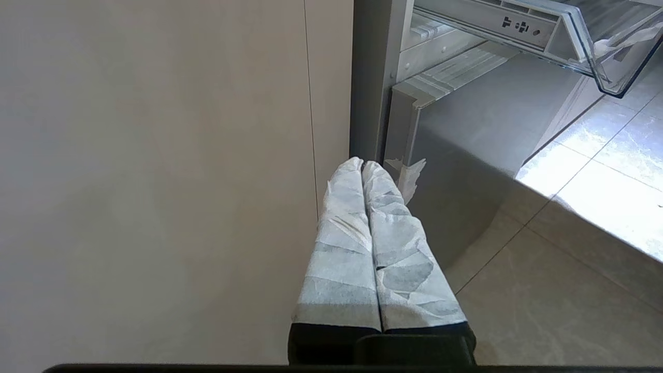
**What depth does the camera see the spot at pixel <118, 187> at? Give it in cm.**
Roughly 30.5 centimeters.

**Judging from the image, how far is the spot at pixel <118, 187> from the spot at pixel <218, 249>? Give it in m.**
0.164 meters or so.

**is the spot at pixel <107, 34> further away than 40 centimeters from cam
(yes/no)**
no

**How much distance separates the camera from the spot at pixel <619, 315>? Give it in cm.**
Roughly 100.4 centimeters from the viewpoint.

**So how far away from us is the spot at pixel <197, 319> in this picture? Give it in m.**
About 0.495 meters from the camera.

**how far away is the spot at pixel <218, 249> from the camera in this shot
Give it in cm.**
That's 44.0 centimeters.

